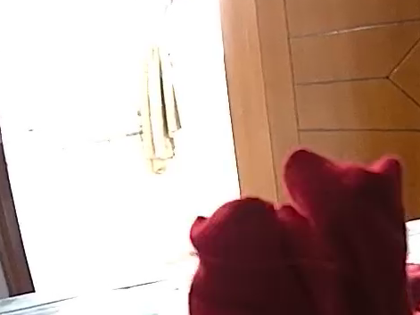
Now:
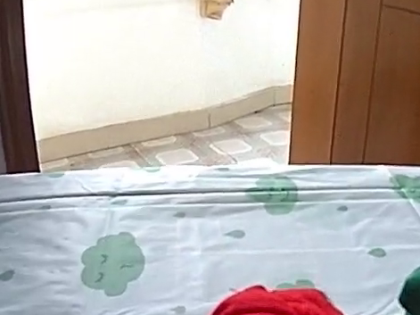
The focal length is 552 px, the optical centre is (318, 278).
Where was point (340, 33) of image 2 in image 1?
[270, 162]
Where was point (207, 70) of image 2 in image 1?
[163, 223]
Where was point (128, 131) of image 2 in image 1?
hidden
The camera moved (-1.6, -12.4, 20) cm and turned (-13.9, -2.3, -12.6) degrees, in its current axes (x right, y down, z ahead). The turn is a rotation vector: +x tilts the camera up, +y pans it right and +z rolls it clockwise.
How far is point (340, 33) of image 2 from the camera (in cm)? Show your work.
Match in image 1: (270, 162)
Lens distortion: too large to triangulate
Depth by eye: about 139.9 cm
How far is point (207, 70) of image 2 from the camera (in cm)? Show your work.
Match in image 1: (163, 223)
Lens distortion: too large to triangulate
Depth by eye: about 285.6 cm
